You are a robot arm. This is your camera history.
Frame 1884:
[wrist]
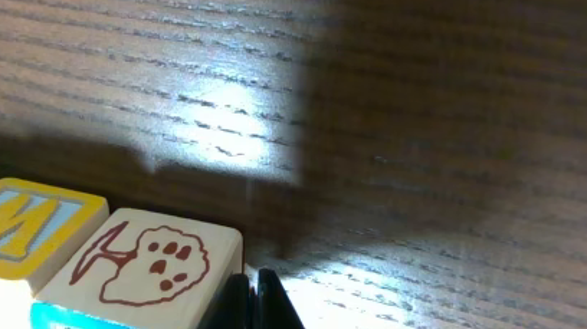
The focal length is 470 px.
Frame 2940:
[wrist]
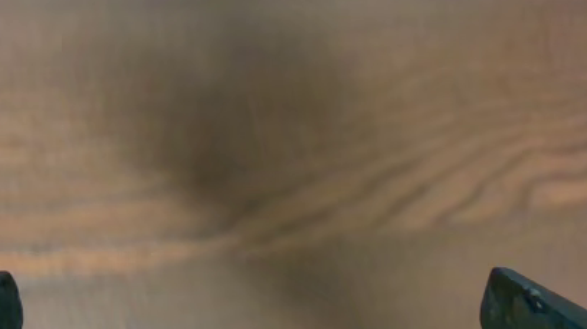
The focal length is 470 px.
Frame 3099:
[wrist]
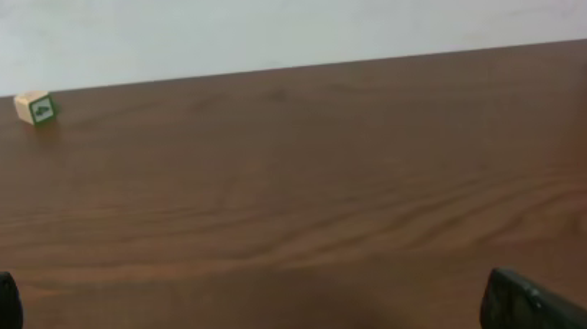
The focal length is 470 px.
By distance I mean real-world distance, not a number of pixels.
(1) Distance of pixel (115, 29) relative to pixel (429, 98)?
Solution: about 0.372 metres
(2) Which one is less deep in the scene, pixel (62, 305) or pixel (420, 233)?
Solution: pixel (62, 305)
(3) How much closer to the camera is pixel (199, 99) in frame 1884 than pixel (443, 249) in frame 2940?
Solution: 0.248 metres
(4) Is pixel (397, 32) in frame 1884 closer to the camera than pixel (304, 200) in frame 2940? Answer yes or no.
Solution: yes
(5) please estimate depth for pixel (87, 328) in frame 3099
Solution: about 0.280 metres
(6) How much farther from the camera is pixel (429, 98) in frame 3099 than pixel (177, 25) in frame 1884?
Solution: 0.447 metres
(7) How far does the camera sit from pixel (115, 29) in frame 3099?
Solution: about 0.534 metres
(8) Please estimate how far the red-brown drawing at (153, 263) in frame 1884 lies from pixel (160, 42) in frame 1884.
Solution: about 0.043 metres
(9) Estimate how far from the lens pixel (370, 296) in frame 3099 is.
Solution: about 0.305 metres
